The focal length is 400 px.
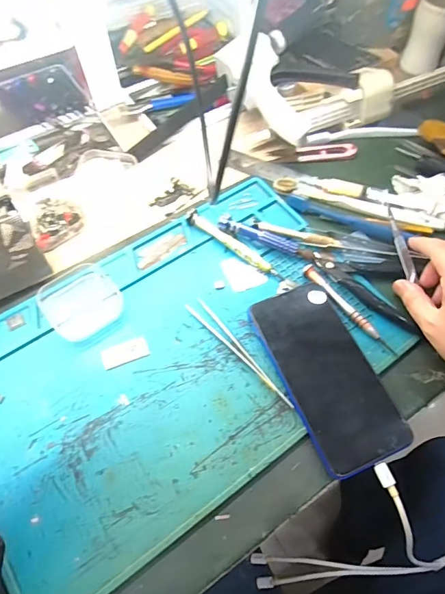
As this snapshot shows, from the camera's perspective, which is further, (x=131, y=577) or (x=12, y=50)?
(x=12, y=50)

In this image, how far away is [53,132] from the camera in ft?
1.609

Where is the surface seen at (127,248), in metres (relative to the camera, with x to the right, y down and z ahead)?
(-0.096, -0.048, 0.417)

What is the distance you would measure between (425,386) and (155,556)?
0.836 ft

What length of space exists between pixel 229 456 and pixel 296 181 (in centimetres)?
30.3

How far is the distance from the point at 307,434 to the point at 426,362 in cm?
12.8

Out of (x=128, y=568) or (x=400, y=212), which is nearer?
(x=128, y=568)

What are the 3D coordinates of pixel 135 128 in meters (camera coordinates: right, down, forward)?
(-0.103, -0.200, 0.495)

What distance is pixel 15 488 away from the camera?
30.6cm

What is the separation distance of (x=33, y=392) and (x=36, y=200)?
214 millimetres

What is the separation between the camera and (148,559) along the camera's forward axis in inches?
11.02

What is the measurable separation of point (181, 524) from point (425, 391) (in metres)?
0.228

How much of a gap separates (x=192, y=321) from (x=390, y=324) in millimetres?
183

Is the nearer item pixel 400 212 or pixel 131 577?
pixel 131 577

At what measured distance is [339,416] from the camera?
1.038 ft

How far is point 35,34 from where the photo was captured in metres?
0.452

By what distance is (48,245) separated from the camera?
422mm

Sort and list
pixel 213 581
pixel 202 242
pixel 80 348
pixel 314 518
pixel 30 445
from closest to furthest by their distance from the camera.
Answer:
pixel 213 581 → pixel 30 445 → pixel 80 348 → pixel 202 242 → pixel 314 518

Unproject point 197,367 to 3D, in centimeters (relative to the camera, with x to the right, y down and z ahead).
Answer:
(-2.2, 6.2, 35.4)

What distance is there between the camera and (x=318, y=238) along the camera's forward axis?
407 millimetres

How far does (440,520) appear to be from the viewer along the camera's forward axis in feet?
1.757

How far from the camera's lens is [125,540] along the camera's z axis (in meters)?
0.287

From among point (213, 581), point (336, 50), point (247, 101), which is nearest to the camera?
point (213, 581)
